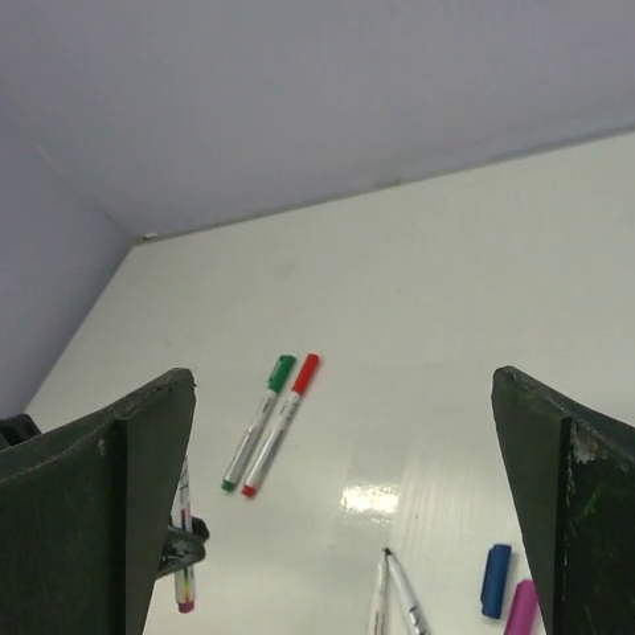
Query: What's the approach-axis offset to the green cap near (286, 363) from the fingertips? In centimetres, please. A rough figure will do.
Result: About 21 cm
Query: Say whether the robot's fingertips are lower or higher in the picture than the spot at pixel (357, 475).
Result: Higher
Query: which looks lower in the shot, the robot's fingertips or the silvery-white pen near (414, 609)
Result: The silvery-white pen near (414, 609)
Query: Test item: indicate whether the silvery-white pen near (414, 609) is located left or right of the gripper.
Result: Right
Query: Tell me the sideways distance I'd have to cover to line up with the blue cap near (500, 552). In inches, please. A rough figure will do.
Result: 4 in right
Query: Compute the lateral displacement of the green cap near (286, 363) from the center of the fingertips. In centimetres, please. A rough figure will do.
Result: 6 cm left
